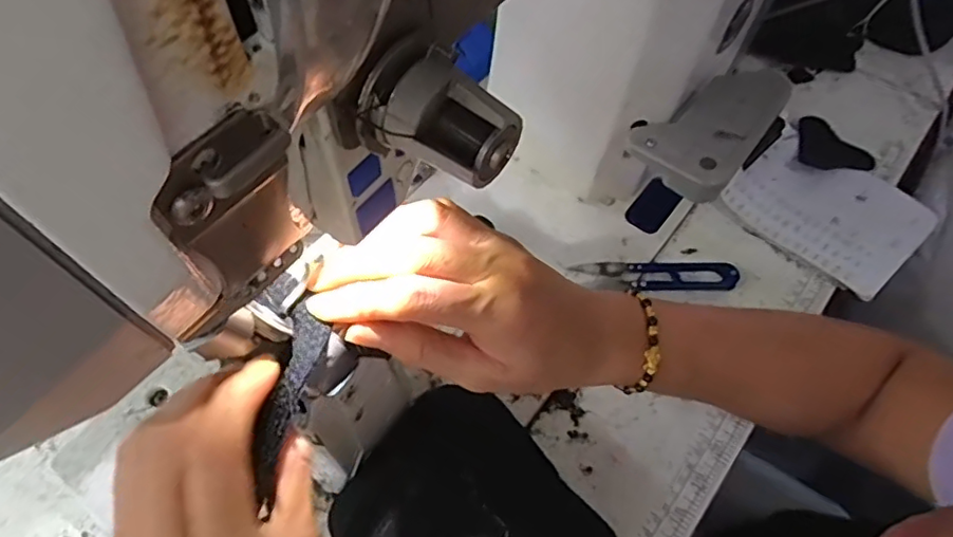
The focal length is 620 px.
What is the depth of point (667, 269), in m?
0.46
